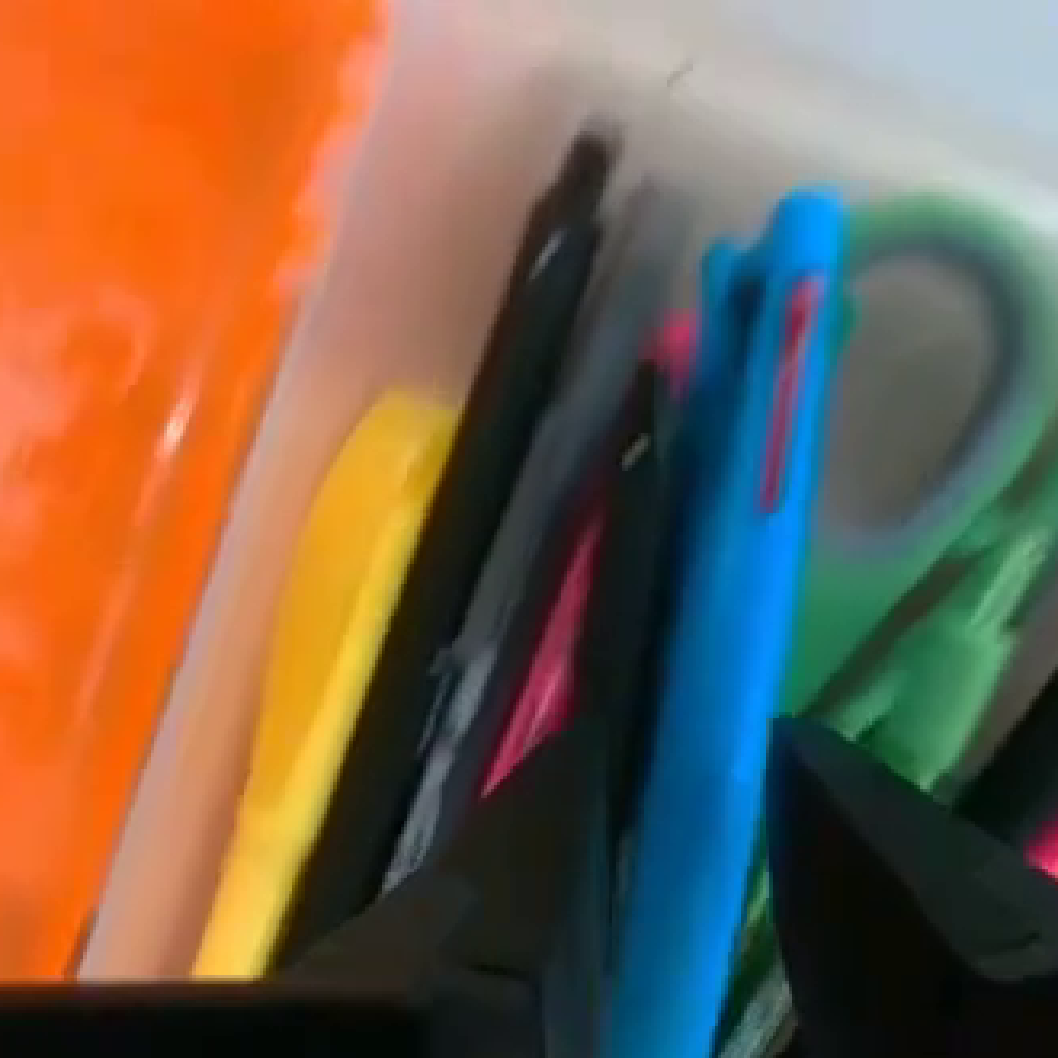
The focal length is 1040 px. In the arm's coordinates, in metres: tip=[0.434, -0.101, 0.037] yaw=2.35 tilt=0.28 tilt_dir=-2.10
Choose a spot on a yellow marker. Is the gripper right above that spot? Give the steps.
Yellow marker: at (322, 671)
Spot straight below the gripper: (679, 755)
Gap right in the picture ≈ -0.045 m
Gap up in the picture ≈ 0.005 m
Picture right, in the arm's axes = (cos(yaw), sin(yaw)) = (cos(2.35), sin(2.35)) = (-0.703, 0.711)
Picture up, in the arm's axes = (-sin(yaw), cos(yaw)) = (-0.711, -0.703)
Move = gap right · picture right + gap up · picture up = -0.045 · (-0.703, 0.711) + 0.005 · (-0.711, -0.703) = (0.028, -0.036) m
New position = tip + move = (0.434, -0.101) + (0.028, -0.036) = (0.462, -0.137) m
Length of the move = √(0.028² + (-0.036)²) = 0.046 m
Lined up (within 0.02 m)? 0.046 ≥ 0.02, so no
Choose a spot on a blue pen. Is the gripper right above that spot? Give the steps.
Blue pen: at (738, 549)
Spot straight below the gripper: (679, 755)
Gap right in the picture ≈ 0.006 m
Gap up in the picture ≈ 0.022 m
Picture right, in the arm's axes = (cos(yaw), sin(yaw)) = (cos(2.35), sin(2.35)) = (-0.703, 0.711)
Picture up, in the arm's axes = (-sin(yaw), cos(yaw)) = (-0.711, -0.703)
Move = gap right · picture right + gap up · picture up = 0.006 · (-0.703, 0.711) + 0.022 · (-0.711, -0.703) = (-0.020, -0.011) m
New position = tip + move = (0.434, -0.101) + (-0.020, -0.011) = (0.414, -0.112) m
Length of the move = √((-0.020)² + (-0.011)²) = 0.023 m
Lined up (within 0.02 m)? 0.023 ≥ 0.02, so no
